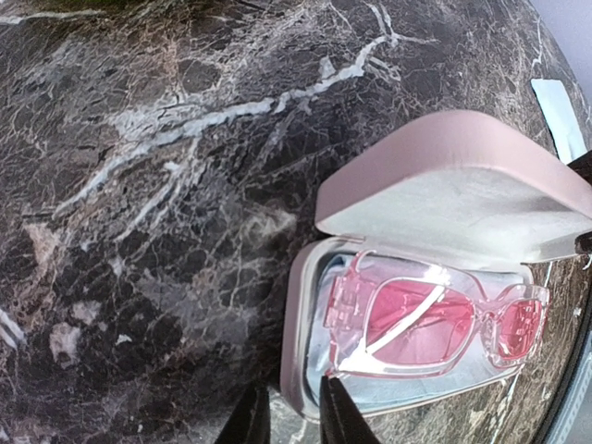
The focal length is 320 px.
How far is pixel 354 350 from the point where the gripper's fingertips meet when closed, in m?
0.028

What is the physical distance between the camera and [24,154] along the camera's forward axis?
8.6cm

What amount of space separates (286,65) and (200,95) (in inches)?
1.63

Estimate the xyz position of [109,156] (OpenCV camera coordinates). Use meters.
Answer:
(-0.063, -0.023, 0.099)

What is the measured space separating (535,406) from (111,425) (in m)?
0.306

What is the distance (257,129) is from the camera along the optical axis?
120mm

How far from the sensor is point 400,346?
113 millimetres

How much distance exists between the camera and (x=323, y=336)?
107mm

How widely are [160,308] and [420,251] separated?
0.100m

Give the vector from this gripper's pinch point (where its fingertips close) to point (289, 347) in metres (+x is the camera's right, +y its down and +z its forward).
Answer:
(-0.002, -0.010, 0.015)

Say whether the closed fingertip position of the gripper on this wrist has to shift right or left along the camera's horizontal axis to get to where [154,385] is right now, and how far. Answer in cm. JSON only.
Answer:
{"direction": "left", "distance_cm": 5.0}

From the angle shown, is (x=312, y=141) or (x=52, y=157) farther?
(x=312, y=141)

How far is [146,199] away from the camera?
0.103m

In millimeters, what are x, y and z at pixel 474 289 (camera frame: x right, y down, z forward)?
(87, 31, 128)

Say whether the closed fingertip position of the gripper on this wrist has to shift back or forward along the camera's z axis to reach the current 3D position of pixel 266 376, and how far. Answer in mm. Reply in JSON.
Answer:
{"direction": "forward", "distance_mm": 18}

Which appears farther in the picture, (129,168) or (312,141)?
(312,141)

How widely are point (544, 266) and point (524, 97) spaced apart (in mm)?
147

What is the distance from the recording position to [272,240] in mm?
117

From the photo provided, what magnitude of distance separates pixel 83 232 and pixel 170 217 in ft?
0.105

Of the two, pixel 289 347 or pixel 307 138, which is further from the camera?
pixel 307 138

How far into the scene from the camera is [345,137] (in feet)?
0.440

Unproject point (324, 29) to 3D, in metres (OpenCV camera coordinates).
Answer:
(0.018, -0.097, 0.138)

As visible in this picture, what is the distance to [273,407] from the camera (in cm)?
11.0

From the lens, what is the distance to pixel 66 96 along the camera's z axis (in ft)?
0.307

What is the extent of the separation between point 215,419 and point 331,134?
0.408 feet
